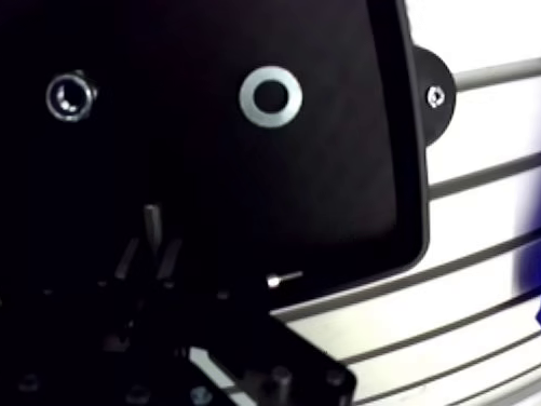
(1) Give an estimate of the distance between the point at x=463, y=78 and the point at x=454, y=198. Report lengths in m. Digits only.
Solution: 0.058
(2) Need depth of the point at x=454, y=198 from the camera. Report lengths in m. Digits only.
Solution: 0.191
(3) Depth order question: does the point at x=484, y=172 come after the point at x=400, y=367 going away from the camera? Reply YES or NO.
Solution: NO
